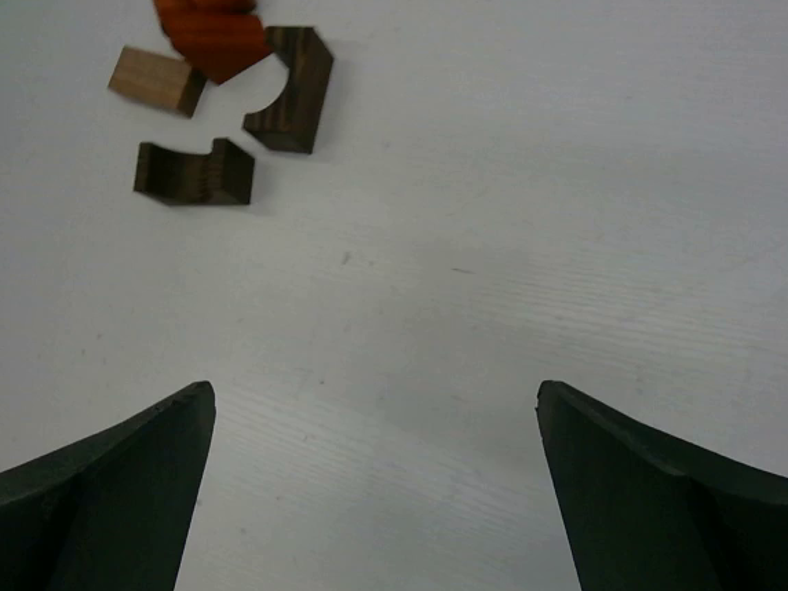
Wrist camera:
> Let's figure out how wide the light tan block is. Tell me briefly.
1.2 inches or so.
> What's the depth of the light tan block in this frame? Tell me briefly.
12.7 inches from the camera.
